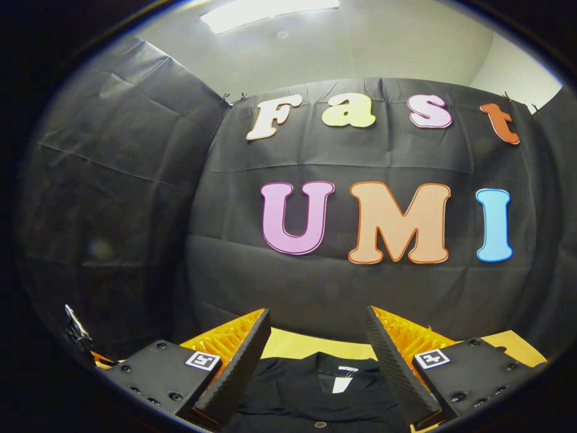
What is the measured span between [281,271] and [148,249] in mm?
601

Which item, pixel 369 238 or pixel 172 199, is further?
pixel 172 199

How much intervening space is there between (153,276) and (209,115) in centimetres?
95.5

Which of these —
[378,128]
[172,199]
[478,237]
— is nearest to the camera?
[478,237]

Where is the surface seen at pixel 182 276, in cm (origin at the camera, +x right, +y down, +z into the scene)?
(-56.5, 33.4, 92.1)

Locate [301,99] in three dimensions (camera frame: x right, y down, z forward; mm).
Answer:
(43, -665, 871)

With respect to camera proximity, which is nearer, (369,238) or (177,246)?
(369,238)

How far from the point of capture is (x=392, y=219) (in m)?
0.61

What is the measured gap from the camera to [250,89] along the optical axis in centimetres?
105.0

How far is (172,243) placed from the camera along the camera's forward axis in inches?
34.15

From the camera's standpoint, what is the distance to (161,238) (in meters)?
0.81

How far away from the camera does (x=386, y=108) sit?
68.4 cm

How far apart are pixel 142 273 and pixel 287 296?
25.65 inches

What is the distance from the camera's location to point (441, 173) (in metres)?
0.55

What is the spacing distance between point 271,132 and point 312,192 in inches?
16.66

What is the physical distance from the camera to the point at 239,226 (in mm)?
858

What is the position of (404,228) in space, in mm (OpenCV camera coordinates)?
(373, 36, 585)

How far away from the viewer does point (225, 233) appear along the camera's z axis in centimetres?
88.0

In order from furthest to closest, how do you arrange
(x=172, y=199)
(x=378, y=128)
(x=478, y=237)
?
(x=172, y=199), (x=378, y=128), (x=478, y=237)

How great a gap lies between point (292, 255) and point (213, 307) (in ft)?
1.74

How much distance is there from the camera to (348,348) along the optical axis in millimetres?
528

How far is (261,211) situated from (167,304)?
0.73 m

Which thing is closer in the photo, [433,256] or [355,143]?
[433,256]
